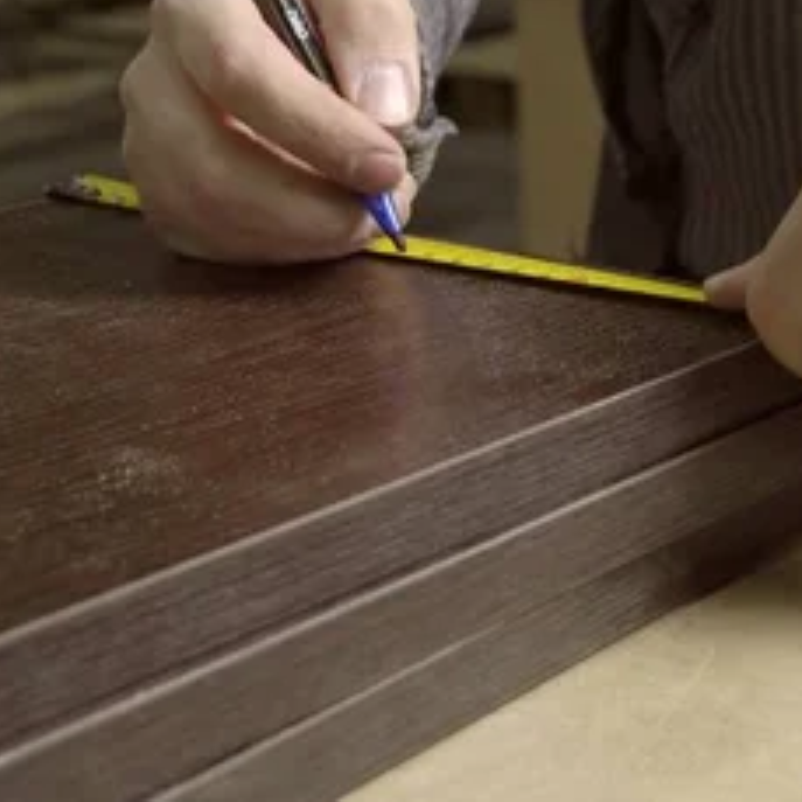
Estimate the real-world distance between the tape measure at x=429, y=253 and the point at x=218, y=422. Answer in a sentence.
The point at x=218, y=422 lies at a distance from the tape measure at x=429, y=253 of about 16.5 centimetres.
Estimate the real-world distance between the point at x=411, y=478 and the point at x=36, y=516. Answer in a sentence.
The point at x=36, y=516 lies at a distance from the point at x=411, y=478 of about 9.3 centimetres.
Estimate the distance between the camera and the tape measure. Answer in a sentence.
The image puts the tape measure at a depth of 109.1 centimetres.
